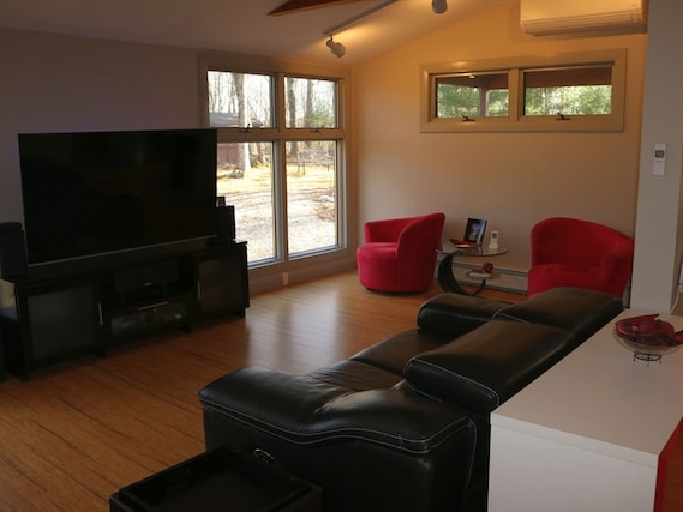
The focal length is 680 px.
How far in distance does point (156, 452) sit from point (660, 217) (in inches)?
106

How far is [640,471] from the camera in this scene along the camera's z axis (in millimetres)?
1520

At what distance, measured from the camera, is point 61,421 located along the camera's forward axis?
3721 mm

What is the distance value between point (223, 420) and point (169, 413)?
5.20 feet

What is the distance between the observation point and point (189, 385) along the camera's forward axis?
4.22 m

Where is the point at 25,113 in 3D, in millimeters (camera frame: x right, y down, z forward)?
(-2166, -980, 4650)

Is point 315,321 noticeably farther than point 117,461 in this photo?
Yes

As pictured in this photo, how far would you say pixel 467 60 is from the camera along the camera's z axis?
21.5 feet

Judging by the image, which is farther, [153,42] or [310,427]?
[153,42]

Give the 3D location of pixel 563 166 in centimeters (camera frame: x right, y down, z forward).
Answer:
(201, -82, 614)

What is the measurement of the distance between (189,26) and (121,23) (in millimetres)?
544

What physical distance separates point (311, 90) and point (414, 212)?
5.50ft

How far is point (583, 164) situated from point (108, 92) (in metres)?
4.04

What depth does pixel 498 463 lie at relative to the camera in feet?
5.66

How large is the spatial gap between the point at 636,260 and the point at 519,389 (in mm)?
1619

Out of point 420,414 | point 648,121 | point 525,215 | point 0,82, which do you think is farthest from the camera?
point 525,215

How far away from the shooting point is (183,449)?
3.37 meters

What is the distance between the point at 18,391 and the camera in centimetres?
415

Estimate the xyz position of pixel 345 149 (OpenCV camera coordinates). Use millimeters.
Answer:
(40, -1172, 7422)

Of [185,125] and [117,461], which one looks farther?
[185,125]

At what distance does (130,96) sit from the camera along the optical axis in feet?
17.2

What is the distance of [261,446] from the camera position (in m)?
2.26

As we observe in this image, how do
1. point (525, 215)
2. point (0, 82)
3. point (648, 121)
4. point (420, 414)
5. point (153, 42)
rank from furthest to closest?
point (525, 215)
point (153, 42)
point (0, 82)
point (648, 121)
point (420, 414)
